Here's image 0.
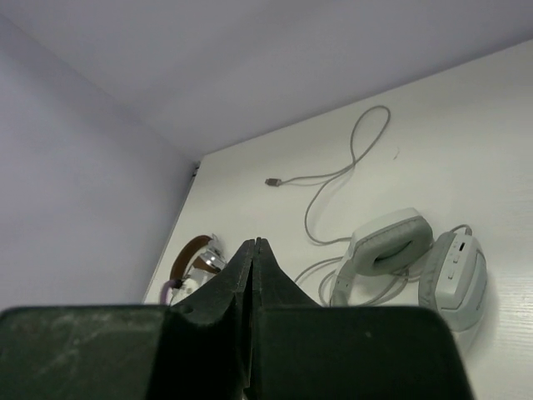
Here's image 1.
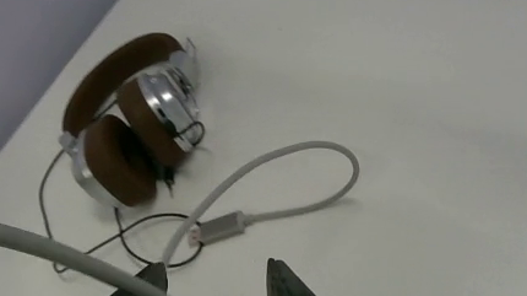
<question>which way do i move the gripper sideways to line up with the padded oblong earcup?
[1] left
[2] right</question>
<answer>1</answer>
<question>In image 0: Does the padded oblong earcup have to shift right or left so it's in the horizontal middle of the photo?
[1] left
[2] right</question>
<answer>1</answer>
